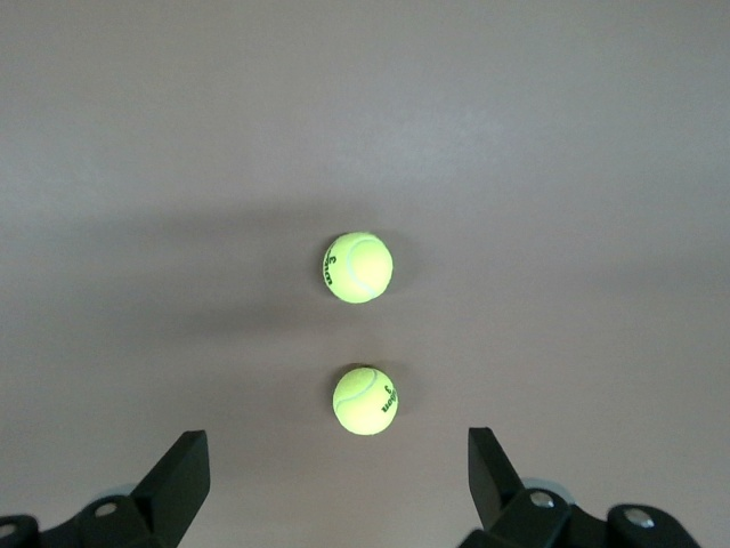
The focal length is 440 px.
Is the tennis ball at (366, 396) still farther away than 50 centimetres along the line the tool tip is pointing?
no
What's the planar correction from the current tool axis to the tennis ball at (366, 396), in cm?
1.2 centimetres right / 9.3 centimetres down
